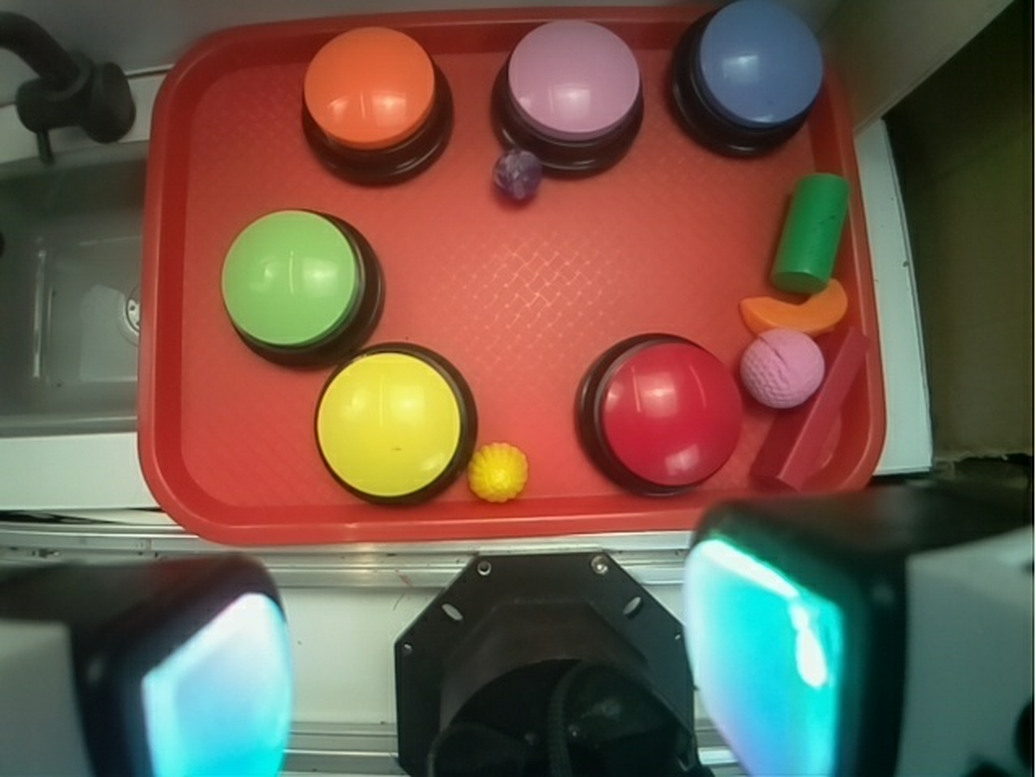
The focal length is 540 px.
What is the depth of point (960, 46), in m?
0.212
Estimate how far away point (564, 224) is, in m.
0.301
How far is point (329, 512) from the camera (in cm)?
28.3
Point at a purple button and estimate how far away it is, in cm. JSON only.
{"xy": [573, 73], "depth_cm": 27.4}
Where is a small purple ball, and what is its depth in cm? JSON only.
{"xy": [520, 170], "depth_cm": 27.8}
